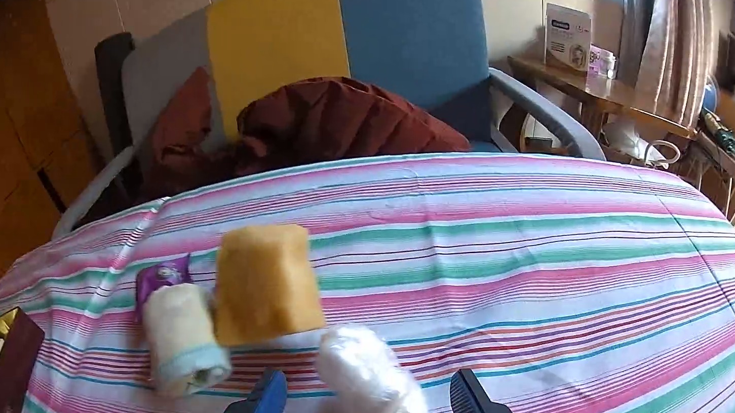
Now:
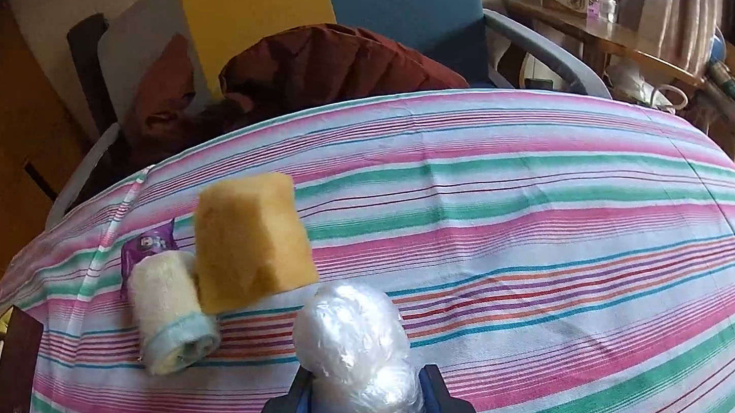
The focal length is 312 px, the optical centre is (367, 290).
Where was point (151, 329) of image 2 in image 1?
[166, 354]
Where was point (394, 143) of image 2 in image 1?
[400, 204]
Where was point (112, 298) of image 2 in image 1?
[121, 319]
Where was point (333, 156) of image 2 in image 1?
[343, 212]
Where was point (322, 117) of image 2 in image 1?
[334, 172]
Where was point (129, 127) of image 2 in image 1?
[144, 153]
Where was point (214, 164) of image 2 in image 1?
[230, 206]
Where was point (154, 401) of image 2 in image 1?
out of view
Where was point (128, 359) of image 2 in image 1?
[135, 378]
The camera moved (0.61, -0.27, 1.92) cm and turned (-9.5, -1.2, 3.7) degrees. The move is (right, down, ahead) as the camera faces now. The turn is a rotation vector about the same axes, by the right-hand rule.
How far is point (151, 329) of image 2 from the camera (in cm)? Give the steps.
Same point in image 1: (166, 354)
Lens distortion: too large to triangulate
Estimated depth ≈ 13.7 cm
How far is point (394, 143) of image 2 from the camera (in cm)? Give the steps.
Same point in image 1: (400, 204)
Lens distortion: too large to triangulate
Estimated depth ≈ 23.4 cm
